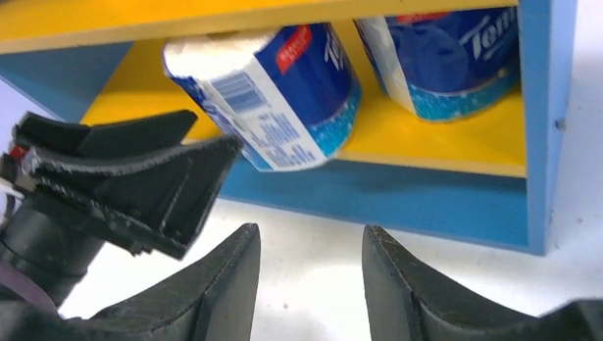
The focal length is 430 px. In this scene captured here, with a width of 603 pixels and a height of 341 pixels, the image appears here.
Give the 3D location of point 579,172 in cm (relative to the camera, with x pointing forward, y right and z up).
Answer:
(37.0, 25.1, -0.2)

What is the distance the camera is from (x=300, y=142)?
29.6 centimetres

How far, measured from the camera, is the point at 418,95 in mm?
276

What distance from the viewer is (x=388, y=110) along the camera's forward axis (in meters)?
0.320

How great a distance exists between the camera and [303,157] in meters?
0.309

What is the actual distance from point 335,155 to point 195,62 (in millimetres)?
120

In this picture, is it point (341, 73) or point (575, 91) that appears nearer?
point (341, 73)

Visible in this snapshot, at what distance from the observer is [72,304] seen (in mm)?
571

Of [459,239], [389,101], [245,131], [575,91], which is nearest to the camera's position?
[245,131]

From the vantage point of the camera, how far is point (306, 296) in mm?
426

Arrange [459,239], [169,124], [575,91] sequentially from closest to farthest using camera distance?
[169,124] → [459,239] → [575,91]

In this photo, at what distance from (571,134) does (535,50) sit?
0.267m

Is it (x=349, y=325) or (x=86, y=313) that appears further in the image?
(x=86, y=313)

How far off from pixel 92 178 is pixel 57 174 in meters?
0.017

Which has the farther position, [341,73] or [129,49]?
[129,49]

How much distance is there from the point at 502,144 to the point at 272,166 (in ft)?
0.531

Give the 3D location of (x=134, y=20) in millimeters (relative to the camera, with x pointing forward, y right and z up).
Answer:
(278, -107, 97)

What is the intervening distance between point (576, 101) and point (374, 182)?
21.5 cm

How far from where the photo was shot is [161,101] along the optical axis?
471 mm

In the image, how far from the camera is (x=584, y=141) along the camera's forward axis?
383 millimetres

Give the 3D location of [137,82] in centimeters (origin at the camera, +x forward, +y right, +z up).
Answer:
(51.3, -19.3, 10.4)

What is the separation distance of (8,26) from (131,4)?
170mm

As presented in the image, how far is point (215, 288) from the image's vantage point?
8.7 centimetres
